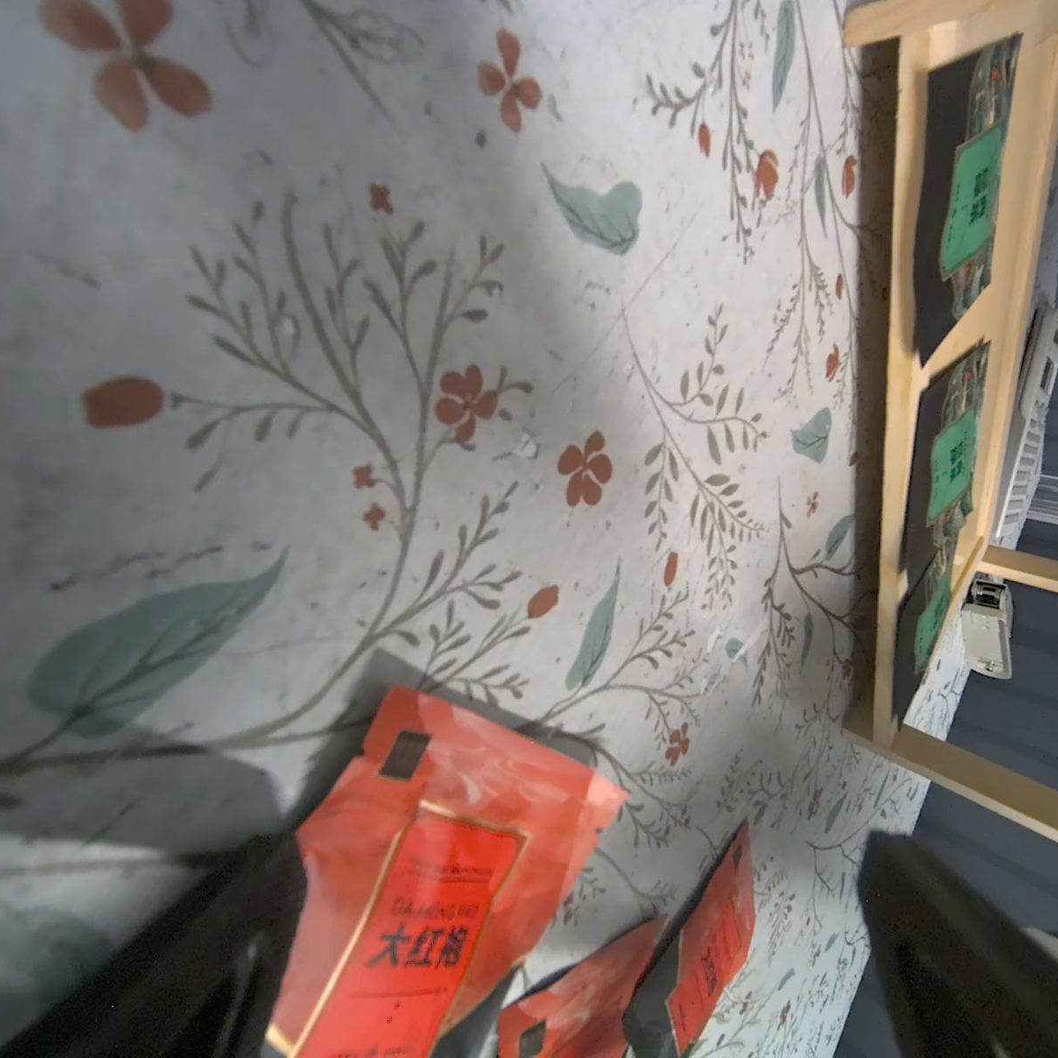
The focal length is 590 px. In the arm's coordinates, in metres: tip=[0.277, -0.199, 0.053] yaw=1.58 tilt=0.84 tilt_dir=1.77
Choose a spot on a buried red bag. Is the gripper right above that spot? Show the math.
Buried red bag: at (448, 843)
Spot straight below the gripper: (446, 761)
Offset right in the picture ≈ -0.002 m
Offset up in the picture ≈ -0.017 m
Picture right, in the arm's axes = (cos(yaw), sin(yaw)) = (cos(1.58), sin(1.58)) = (-0.009, 1.000)
Picture up, in the arm's axes = (-sin(yaw), cos(yaw)) = (-1.000, -0.009)
Move = offset right × picture right + offset up × picture up = -0.002 × (-0.009, 1.000) + (-0.017) × (-1.000, -0.009) = (0.017, -0.002) m
New position = tip + move = (0.277, -0.199) + (0.017, -0.002) = (0.294, -0.201) m
Distance to move = √(0.017² + (-0.002)²) = 0.017 m
Lined up (within 0.02 m)? 0.017 < 0.02, so yes
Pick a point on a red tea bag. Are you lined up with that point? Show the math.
Red tea bag: at (566, 1023)
Spot straight below the gripper: (446, 761)
Offset right in the picture ≈ 0.034 m
Offset up in the picture ≈ -0.109 m
Picture right, in the arm's axes = (cos(yaw), sin(yaw)) = (cos(1.58), sin(1.58)) = (-0.009, 1.000)
Picture up, in the arm's axes = (-sin(yaw), cos(yaw)) = (-1.000, -0.009)
Move = offset right × picture right + offset up × picture up = 0.034 × (-0.009, 1.000) + (-0.109) × (-1.000, -0.009) = (0.109, 0.035) m
New position = tip + move = (0.277, -0.199) + (0.109, 0.035) = (0.386, -0.164) m
Distance to move = √(0.109² + 0.035²) = 0.114 m
Lined up (within 0.02 m)? 0.114 ≥ 0.02, so no
